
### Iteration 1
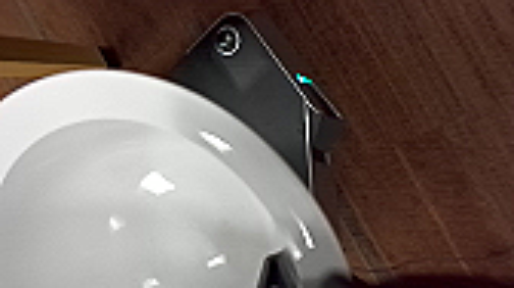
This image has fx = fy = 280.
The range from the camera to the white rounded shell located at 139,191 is 161 mm.
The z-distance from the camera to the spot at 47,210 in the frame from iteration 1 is 156 mm.
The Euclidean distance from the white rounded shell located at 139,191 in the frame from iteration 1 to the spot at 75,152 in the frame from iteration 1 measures 42 mm.

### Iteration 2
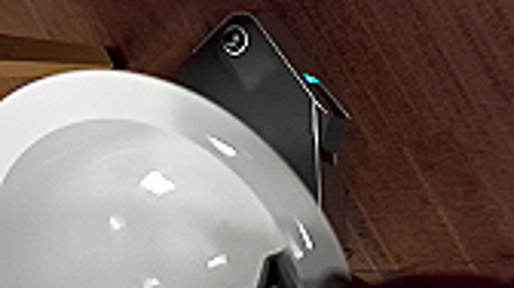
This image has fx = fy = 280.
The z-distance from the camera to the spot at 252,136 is 135 mm.
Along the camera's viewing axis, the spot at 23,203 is 152 mm out.
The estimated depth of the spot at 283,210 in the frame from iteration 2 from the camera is 140 mm.
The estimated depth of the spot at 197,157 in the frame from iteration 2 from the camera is 153 mm.
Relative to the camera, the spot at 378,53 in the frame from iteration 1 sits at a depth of 693 mm.
